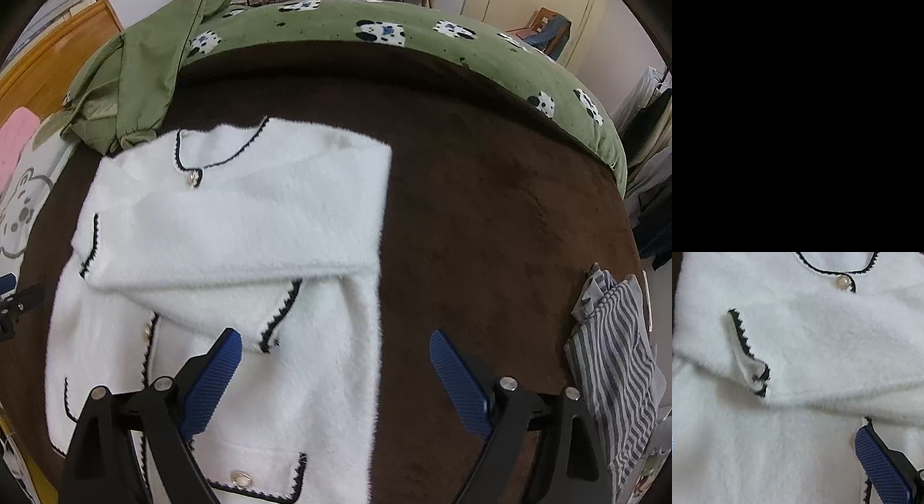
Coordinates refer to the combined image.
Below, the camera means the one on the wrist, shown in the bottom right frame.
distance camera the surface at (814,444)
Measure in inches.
It's roughly 9.4 inches from the lens.
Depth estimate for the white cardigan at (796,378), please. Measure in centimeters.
Looks like 22.2 centimeters.
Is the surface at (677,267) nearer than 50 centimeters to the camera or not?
yes
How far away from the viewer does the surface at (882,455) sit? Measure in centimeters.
I'd say 9.1 centimeters.
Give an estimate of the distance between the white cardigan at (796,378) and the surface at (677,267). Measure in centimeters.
Looks like 27.7 centimeters.
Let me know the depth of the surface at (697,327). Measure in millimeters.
Approximately 234 millimeters.
